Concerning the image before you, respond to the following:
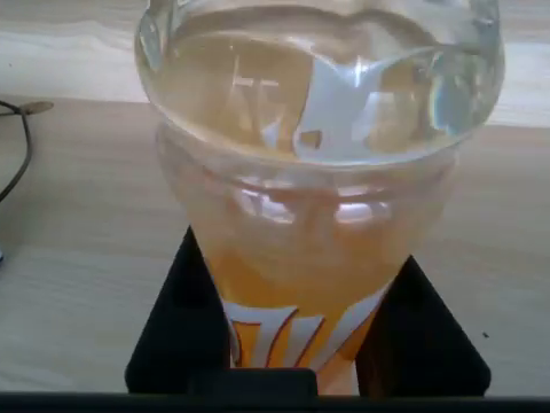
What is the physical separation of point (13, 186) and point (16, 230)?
75 mm

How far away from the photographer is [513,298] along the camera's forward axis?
256 mm

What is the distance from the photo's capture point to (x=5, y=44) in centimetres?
53.6

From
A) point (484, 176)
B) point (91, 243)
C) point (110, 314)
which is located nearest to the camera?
point (110, 314)

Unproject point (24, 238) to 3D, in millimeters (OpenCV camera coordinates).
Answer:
(-205, 26, 298)

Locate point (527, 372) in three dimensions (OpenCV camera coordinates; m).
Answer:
(0.140, 0.092, 0.216)

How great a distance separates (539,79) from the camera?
1.402ft

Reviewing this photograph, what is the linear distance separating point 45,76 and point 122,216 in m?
0.379

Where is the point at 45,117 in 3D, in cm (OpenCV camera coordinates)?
(-31.5, -12.2, 50.0)

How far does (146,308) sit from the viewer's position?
0.244 meters

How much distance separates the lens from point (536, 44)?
0.408 m

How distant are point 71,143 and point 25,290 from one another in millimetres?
236

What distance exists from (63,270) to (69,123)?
289 mm

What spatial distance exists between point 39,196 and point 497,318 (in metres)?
0.385

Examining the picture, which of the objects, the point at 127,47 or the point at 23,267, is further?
the point at 127,47

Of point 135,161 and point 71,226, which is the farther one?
point 135,161

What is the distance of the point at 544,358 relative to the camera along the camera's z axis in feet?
0.731

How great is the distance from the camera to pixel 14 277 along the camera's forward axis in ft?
0.864

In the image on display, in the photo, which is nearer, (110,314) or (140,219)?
(110,314)

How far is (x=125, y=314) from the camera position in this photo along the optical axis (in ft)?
0.783

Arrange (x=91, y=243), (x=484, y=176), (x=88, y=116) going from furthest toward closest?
(x=88, y=116), (x=484, y=176), (x=91, y=243)

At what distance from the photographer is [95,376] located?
0.206 m

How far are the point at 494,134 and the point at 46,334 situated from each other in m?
0.472
